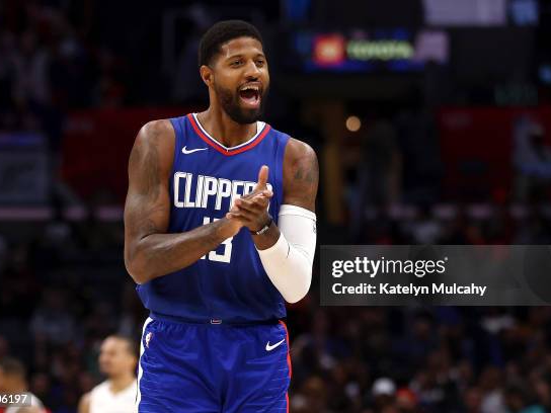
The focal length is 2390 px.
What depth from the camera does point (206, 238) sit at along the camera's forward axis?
7.87 metres

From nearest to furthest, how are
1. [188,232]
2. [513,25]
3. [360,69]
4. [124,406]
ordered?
[188,232], [124,406], [360,69], [513,25]

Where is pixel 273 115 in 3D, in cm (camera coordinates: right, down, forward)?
(-2, -131, 3456)

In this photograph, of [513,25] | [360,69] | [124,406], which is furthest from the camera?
[513,25]

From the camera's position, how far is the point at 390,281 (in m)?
9.66

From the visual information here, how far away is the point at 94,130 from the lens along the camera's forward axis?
1255 inches

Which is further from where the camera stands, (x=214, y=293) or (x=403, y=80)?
(x=403, y=80)

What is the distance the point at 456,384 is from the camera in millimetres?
23852

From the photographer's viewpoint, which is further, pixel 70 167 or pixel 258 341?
pixel 70 167

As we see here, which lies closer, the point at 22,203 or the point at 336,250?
the point at 336,250

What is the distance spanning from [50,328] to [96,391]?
1168cm

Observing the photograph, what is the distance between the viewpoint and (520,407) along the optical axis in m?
22.7

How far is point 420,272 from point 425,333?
16177 millimetres

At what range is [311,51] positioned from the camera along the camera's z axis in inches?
1208

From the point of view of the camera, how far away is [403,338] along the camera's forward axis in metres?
26.7

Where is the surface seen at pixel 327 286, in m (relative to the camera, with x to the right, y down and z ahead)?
(0.21, 0.33, 9.68)

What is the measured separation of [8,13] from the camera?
126 feet

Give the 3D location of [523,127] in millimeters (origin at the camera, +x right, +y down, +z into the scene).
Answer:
(3235, -1039, 31219)

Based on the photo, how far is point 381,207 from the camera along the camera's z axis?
1223 inches

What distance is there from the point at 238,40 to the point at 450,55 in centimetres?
2448

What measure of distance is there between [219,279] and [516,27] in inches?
1105

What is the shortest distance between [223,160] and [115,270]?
76.0 feet

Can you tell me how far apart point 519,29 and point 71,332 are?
10.9 m
